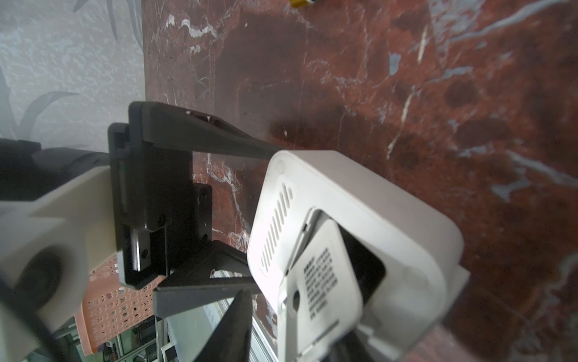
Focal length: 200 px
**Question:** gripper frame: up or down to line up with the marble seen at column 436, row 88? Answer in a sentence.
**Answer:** The gripper should go up.

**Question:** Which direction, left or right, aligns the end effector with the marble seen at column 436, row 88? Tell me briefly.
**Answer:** Right!

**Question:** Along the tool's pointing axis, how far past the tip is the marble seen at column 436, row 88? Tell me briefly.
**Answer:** 2.8 centimetres.

